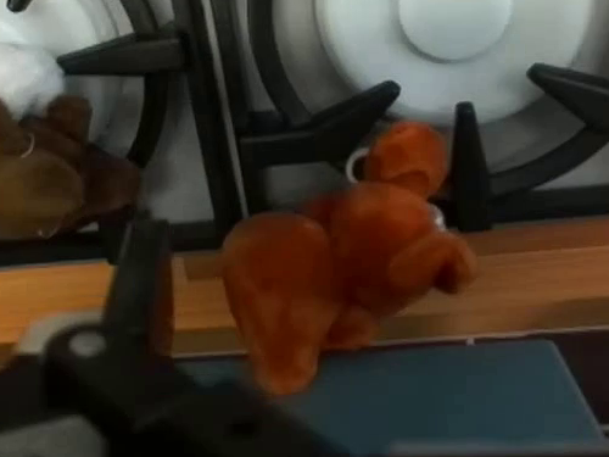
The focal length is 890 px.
<question>How far does the orange doll near (346,261) lie from the point of view of this shot, in cm? Digits only.</question>
<answer>24.7</answer>
<question>How far does the spot at pixel (532,438) lie from the point of view of this shot, in cm? Digits only.</question>
<answer>23.3</answer>
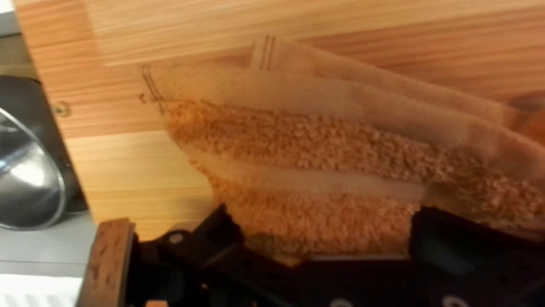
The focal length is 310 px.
<question>How far does the wooden bench near (140,170) lie from the point of view of this shot, in cm? Digits only.</question>
<answer>15.8</answer>
<question>How far does the spot at pixel (501,225) lie from the point of view of this shot, in cm? Digits only.</question>
<answer>11.5</answer>
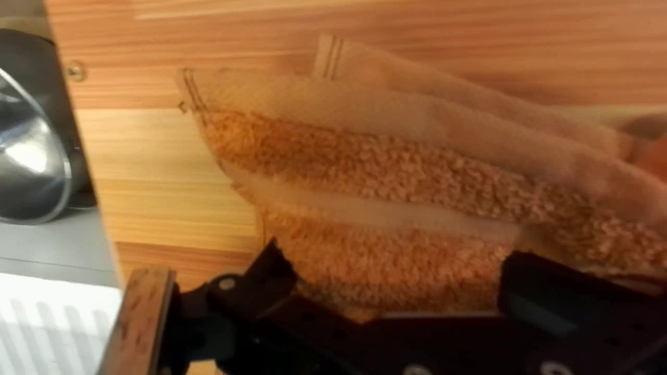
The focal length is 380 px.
<question>How far does the worktop near (167,155) lie from the point of view of this shot, in cm? Digits only.</question>
<answer>15.5</answer>
<question>How far does the towel near (375,161) lie from the point of view of this shot, in cm? Digits only.</question>
<answer>12.1</answer>
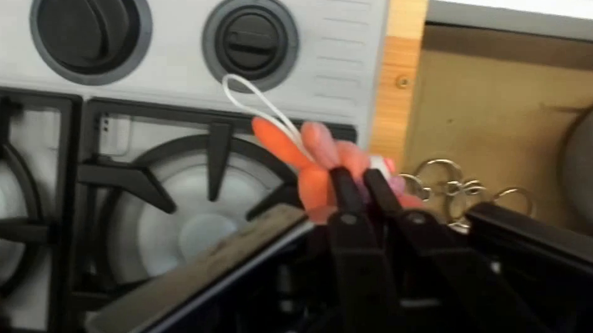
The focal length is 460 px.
<question>How far does the pink-and-orange doll near (319,146) lie from the point of view of this shot, in cm? Digits only.</question>
<answer>16.5</answer>
<question>How far does the spot at pixel (7,110) lie from the point of view of this shot, in cm? Digits only.</question>
<answer>21.6</answer>
